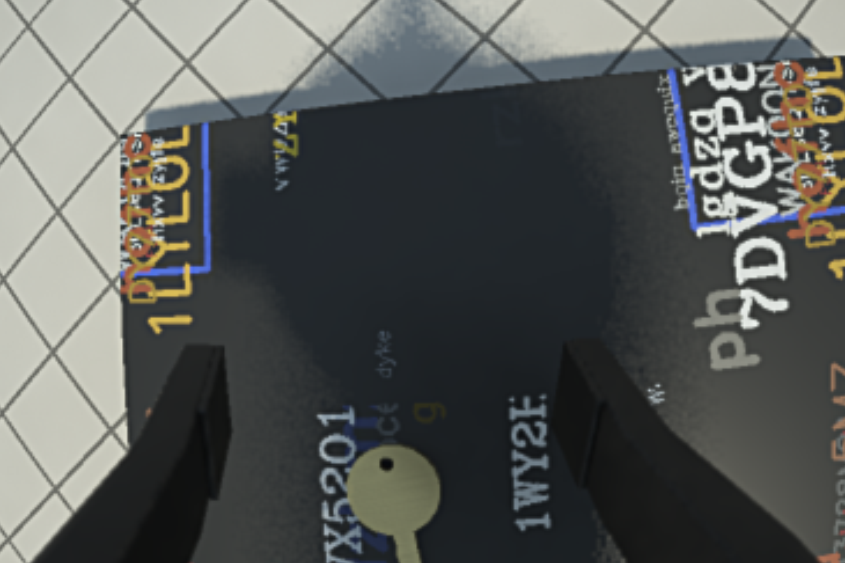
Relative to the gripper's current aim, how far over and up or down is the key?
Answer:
Right by 5 millimeters, then down by 61 millimeters
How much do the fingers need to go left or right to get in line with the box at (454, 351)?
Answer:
Right by 20 millimeters
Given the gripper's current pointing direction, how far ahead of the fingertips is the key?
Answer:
30 millimeters
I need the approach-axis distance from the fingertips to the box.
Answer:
50 millimeters
